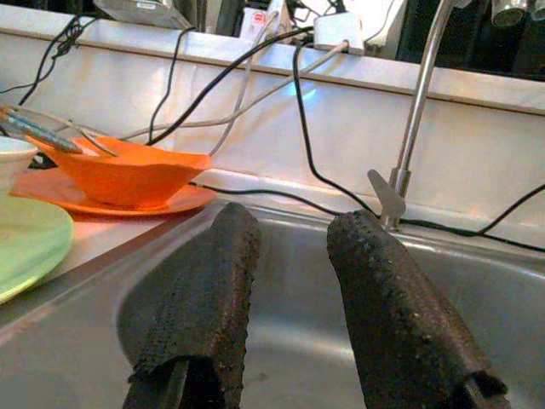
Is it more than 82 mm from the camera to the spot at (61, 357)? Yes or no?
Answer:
yes
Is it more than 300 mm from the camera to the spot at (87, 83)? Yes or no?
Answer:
yes
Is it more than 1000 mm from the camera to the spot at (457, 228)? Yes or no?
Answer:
no
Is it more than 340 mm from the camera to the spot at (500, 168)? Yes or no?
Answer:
yes
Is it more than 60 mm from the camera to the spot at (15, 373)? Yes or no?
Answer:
yes
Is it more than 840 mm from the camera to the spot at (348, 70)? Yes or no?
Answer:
no
